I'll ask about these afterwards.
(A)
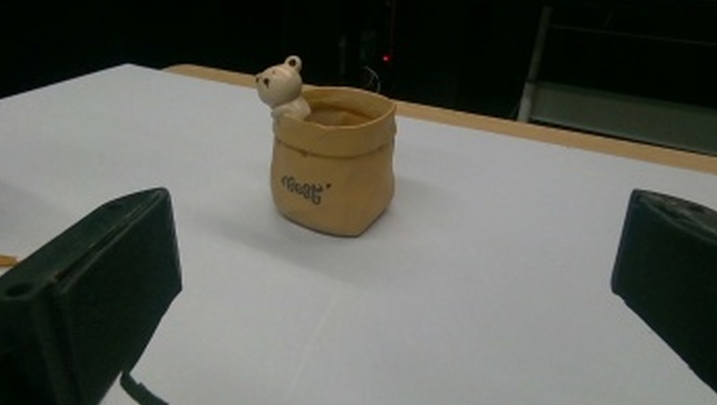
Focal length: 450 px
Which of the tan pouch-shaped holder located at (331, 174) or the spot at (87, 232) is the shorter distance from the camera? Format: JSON {"value": "spot at (87, 232)"}
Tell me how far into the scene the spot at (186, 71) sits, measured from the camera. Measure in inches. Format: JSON {"value_in": 26.9}
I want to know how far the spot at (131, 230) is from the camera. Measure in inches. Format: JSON {"value_in": 2.8}
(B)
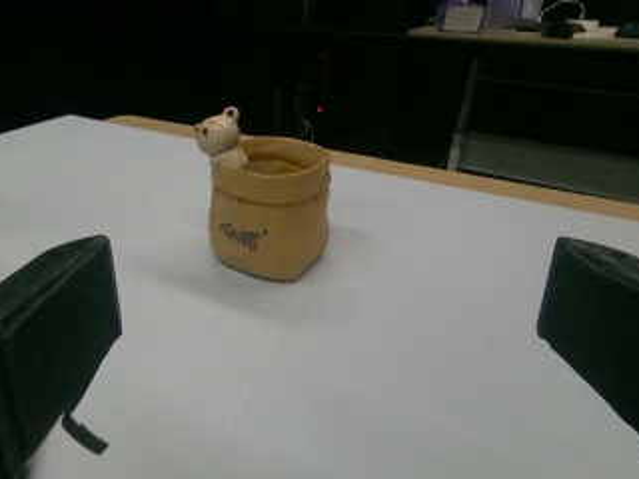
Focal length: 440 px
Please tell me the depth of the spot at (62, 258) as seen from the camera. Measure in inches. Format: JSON {"value_in": 2.8}
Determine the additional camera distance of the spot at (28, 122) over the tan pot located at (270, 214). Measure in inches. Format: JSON {"value_in": 38.9}
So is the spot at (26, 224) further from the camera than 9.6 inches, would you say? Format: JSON {"value": true}
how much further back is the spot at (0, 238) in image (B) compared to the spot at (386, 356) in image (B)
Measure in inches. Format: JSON {"value_in": 3.5}
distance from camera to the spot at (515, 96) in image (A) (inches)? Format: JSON {"value_in": 64.3}
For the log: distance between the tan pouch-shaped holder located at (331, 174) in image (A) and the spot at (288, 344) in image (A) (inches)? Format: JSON {"value_in": 3.9}
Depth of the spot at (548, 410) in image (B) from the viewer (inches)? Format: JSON {"value_in": 8.3}
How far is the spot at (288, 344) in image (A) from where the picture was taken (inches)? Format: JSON {"value_in": 8.7}
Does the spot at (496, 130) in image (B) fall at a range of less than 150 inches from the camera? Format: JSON {"value": true}
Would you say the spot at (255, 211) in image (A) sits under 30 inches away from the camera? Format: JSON {"value": true}
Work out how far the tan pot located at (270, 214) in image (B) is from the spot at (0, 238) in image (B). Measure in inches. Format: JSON {"value_in": 9.1}
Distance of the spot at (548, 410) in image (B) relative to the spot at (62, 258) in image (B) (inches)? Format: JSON {"value_in": 8.7}
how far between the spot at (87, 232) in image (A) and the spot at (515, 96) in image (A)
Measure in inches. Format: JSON {"value_in": 68.1}
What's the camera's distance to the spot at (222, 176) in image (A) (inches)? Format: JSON {"value_in": 14.3}
